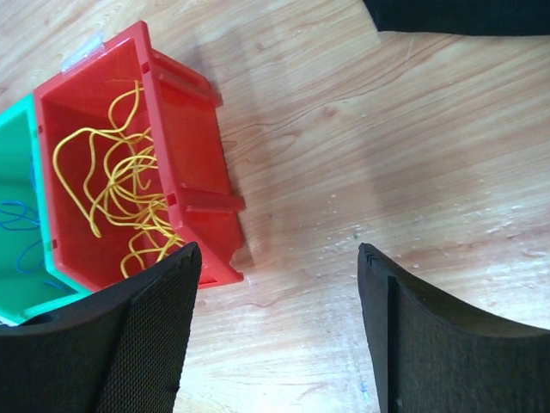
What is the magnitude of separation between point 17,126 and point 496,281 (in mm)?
381

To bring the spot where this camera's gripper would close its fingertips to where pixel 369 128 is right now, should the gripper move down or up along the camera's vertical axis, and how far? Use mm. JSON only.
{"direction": "up", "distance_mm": 71}

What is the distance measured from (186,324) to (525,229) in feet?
0.622

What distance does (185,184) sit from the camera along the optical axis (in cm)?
22.7

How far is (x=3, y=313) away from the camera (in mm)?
337

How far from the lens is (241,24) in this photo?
300 millimetres

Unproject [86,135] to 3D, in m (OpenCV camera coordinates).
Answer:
(-0.157, -0.059, 0.314)

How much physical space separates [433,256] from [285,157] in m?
0.124

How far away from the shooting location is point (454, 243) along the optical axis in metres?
0.219

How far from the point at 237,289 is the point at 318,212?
9.0 centimetres

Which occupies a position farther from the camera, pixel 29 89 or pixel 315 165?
pixel 29 89

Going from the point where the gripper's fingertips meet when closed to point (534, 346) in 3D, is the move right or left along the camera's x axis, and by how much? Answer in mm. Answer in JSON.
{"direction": "right", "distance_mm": 29}

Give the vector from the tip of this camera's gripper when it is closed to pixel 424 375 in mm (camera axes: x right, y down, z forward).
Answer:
(28, 15, -77)

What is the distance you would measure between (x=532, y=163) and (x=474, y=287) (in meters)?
0.079

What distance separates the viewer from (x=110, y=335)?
7.7 cm

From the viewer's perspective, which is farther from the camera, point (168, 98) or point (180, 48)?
point (180, 48)

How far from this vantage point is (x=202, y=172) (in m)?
0.263

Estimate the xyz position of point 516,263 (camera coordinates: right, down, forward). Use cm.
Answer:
(13.8, 3.3, 20.3)

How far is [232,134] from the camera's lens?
0.985 ft

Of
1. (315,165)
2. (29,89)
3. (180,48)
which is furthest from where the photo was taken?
(29,89)

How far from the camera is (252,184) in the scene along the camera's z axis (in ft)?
0.949

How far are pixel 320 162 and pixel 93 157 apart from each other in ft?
0.616

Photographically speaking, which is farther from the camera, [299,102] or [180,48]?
[180,48]

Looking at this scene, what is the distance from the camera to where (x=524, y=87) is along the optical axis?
0.204 metres

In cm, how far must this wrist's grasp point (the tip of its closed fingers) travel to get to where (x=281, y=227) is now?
12.7

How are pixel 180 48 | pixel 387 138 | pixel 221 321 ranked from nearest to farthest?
pixel 387 138
pixel 221 321
pixel 180 48

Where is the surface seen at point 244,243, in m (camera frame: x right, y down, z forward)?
(-0.023, 0.029, 0.290)
